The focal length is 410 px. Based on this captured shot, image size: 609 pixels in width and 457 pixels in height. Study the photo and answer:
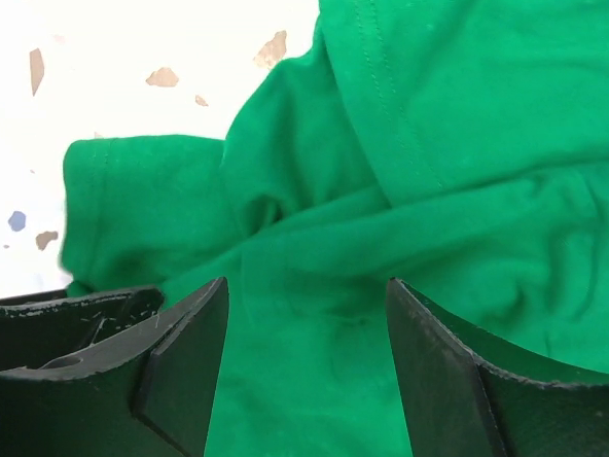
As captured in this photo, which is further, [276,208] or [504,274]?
[276,208]

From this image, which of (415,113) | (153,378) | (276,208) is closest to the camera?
(153,378)

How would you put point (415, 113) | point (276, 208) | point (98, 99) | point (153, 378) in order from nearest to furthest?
point (153, 378) → point (415, 113) → point (276, 208) → point (98, 99)

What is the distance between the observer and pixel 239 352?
0.754ft

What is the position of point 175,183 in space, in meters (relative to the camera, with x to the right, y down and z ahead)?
(-0.069, -0.024, 0.218)

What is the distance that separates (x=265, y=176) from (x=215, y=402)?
0.140m

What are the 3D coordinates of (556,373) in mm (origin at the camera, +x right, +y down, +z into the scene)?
(42, 24, 66)

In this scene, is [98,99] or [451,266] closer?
[451,266]

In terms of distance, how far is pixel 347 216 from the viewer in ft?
0.623

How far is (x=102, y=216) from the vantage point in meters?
0.233

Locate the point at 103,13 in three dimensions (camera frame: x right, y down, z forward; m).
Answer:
(-0.104, -0.111, 0.211)

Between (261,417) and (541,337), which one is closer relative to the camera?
(541,337)

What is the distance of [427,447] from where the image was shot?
0.098 m

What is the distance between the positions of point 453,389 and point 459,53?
14.8cm

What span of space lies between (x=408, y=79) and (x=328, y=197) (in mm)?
64

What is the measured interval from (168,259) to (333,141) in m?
0.114

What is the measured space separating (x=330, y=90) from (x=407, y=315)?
0.117 meters

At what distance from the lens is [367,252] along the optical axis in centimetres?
18.0

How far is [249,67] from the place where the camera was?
0.199 m

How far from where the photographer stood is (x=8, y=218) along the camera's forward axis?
251 millimetres

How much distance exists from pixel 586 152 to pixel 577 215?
0.026m

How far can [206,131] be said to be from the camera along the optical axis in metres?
0.211

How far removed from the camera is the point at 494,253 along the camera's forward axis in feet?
0.568
